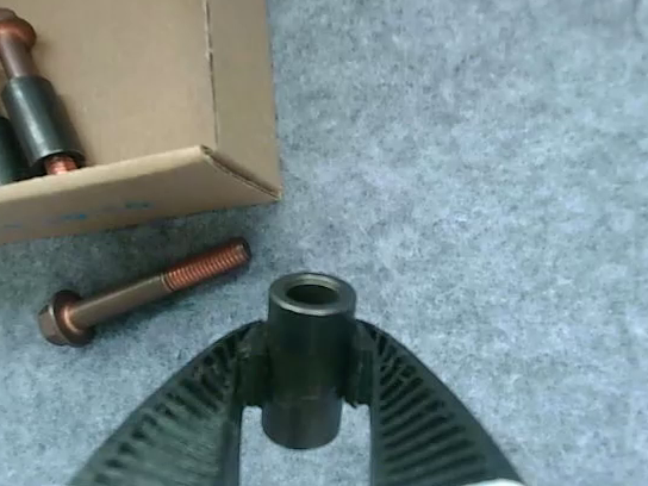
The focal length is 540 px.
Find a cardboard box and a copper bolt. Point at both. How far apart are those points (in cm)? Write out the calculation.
Cardboard box: at (240, 126), depth ≈ 15.2 cm
Copper bolt: at (143, 292), depth ≈ 18.0 cm
Offset across the image ≈ 6.2 cm
Depth offset = 18.0 − 15.2 = 2.8 cm
Straight-line distance = √(offset across the image² + depth offset²) = √(6.2² + 2.8²) = 6.8 cm
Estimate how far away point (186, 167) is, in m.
0.14
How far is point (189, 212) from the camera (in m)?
0.18
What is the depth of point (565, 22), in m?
0.17
